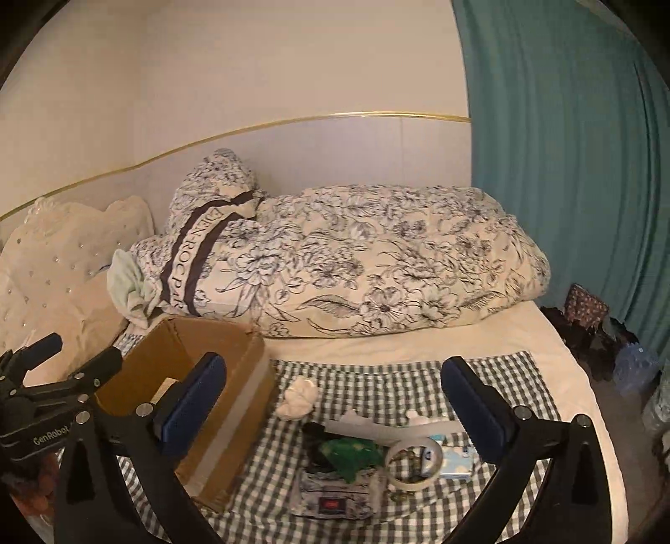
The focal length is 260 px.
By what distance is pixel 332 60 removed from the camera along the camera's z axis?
88.1 centimetres

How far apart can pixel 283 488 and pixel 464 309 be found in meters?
0.51

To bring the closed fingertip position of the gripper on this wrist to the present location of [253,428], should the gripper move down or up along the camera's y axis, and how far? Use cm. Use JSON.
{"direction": "down", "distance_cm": 18.4}

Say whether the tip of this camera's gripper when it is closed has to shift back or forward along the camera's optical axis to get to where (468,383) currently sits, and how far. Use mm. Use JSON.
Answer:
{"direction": "back", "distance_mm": 47}

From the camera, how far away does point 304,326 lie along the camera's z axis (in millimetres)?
557

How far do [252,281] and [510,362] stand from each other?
579mm

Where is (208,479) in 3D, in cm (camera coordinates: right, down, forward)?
(-14.7, 23.1, 20.7)

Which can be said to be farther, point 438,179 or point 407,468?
point 438,179

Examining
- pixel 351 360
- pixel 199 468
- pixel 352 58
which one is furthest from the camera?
pixel 352 58

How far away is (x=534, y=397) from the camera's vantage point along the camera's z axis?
1.060 feet

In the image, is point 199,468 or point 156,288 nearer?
point 199,468

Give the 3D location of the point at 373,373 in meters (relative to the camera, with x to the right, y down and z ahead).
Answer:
(0.075, 0.179, 0.475)

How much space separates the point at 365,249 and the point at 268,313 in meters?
0.28

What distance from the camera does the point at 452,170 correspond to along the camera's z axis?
1034 mm

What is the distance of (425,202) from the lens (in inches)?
28.89

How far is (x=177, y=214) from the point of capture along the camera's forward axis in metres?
0.77

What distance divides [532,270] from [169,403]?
77.5 centimetres

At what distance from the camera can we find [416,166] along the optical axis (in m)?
1.06

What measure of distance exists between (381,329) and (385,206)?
37.8 cm

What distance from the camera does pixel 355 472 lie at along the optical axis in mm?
264

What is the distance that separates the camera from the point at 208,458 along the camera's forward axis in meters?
0.22

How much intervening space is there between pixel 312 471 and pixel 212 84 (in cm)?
165.4

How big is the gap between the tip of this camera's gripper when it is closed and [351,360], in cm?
40.9

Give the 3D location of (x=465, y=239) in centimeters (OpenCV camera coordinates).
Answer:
(33.5, -10.6, 59.9)

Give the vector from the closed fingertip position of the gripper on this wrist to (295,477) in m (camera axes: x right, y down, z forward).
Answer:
(-0.057, 0.249, 0.165)

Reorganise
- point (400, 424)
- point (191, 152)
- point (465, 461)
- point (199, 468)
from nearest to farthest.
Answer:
point (199, 468), point (465, 461), point (400, 424), point (191, 152)

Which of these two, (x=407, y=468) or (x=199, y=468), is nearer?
(x=199, y=468)
